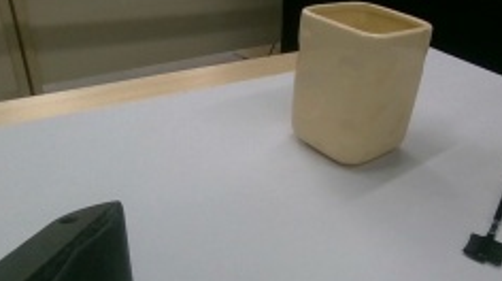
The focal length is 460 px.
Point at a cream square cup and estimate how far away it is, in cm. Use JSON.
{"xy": [362, 41], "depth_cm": 31.7}
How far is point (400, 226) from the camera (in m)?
0.32
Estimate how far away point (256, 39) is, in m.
1.81
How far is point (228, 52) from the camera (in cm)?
175.9
